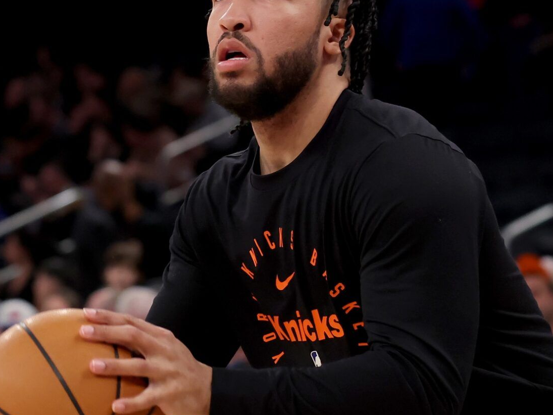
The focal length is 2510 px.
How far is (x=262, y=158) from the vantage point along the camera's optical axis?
16.9 feet

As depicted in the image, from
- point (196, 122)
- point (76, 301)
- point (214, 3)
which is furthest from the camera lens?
point (196, 122)

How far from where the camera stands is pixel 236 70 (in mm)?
4786

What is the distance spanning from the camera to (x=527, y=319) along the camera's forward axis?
15.7 feet

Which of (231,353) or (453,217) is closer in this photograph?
(453,217)

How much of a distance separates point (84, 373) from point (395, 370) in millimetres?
588

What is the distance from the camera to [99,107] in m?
25.4

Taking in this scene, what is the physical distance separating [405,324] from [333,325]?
583 mm

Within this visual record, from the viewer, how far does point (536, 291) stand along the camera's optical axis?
13416 mm

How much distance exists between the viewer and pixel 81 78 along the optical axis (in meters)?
27.1

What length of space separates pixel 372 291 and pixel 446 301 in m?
0.16

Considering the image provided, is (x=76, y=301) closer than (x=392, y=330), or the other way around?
(x=392, y=330)

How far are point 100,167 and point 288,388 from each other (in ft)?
49.7

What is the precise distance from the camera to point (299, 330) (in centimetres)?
494

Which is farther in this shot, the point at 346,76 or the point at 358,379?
the point at 346,76

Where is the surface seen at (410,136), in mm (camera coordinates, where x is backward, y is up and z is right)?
(-4553, 129, 243)

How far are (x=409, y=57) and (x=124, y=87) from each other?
696 cm

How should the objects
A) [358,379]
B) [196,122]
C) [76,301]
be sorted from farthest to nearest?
[196,122] > [76,301] > [358,379]

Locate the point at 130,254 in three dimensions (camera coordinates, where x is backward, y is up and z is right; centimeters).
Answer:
(-1706, -32, -99)

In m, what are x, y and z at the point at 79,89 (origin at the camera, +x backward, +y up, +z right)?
(-27.27, 1.29, -2.14)

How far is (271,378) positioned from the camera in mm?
4292

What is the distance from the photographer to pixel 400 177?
14.4ft

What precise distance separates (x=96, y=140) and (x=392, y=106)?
18.0 meters
